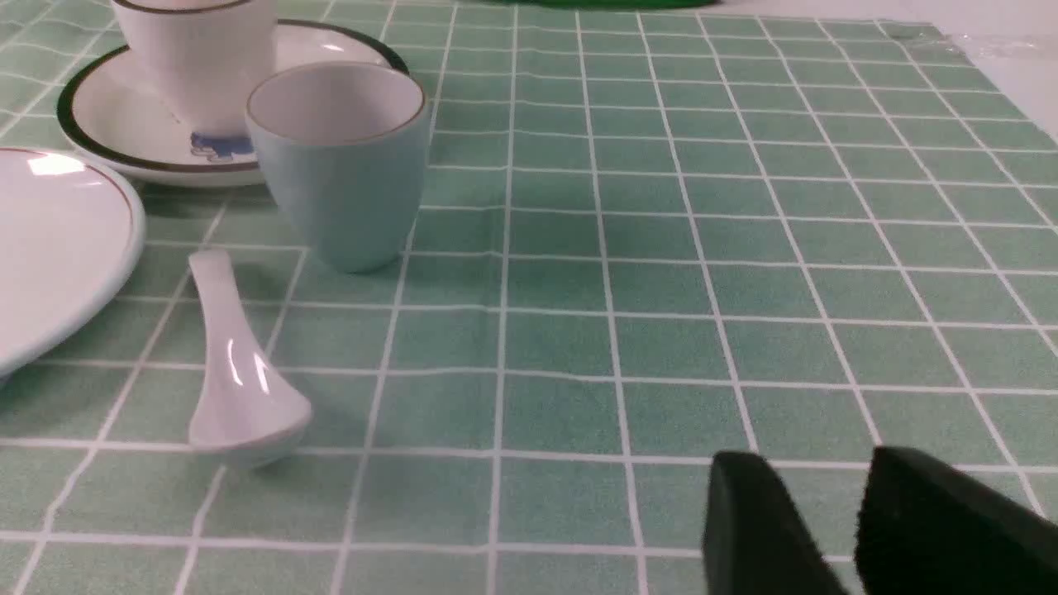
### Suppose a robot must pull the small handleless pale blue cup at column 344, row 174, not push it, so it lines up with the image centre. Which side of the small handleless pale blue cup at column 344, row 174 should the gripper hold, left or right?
Right.

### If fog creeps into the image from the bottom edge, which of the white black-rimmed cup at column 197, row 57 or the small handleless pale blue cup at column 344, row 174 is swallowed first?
The small handleless pale blue cup.

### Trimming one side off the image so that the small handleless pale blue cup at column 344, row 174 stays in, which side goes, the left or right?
Right.

